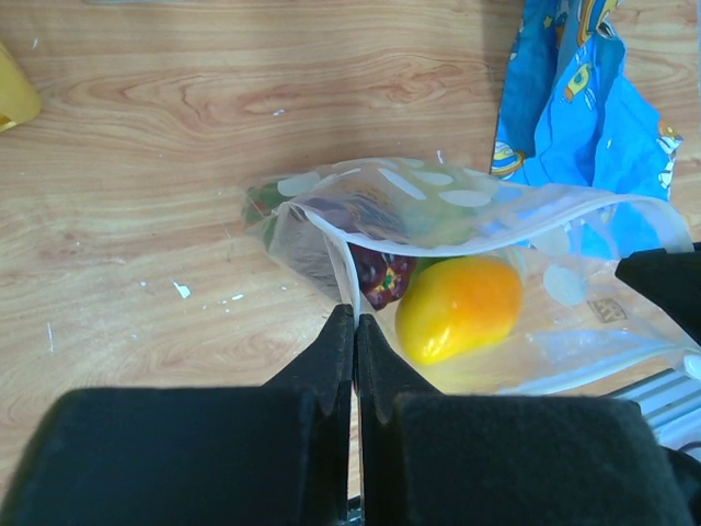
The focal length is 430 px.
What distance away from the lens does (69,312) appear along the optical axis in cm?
30.5

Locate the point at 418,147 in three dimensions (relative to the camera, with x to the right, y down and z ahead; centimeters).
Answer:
(5.6, -10.9, 39.0)

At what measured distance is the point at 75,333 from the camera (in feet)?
1.007

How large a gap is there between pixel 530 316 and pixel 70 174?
0.330m

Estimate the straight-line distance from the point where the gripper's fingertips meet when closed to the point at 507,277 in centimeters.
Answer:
15.8

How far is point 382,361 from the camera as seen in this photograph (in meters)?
0.098

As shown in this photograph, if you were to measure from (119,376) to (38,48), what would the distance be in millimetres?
234

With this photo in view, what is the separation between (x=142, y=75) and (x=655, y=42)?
0.539m

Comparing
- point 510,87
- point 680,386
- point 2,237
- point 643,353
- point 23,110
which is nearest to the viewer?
point 643,353

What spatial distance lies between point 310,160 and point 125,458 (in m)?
0.342

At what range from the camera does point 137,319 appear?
321 mm

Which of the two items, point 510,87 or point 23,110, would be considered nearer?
point 23,110

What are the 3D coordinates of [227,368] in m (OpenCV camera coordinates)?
(-0.106, 0.083, 0.348)

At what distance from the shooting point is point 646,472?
0.030m

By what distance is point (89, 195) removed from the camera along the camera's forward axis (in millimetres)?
302

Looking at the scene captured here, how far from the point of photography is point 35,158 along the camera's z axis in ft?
0.946

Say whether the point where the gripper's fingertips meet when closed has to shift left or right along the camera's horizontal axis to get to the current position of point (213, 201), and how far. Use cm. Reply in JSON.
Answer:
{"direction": "left", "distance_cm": 11.1}

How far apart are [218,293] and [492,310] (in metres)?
0.208

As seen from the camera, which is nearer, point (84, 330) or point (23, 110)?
point (23, 110)

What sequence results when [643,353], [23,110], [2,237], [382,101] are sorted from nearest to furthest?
[643,353], [23,110], [2,237], [382,101]

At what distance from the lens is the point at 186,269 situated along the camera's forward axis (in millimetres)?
330

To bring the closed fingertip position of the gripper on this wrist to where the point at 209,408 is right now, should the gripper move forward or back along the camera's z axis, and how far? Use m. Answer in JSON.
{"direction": "back", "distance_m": 0.116}

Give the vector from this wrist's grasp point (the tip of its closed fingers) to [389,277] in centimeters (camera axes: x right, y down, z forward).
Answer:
(1.9, -1.2, 10.1)

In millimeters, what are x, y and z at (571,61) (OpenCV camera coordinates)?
(172, -165, 341)

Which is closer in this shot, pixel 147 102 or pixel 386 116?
pixel 147 102

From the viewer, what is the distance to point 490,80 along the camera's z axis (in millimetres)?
410

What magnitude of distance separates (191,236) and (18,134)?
0.127 meters
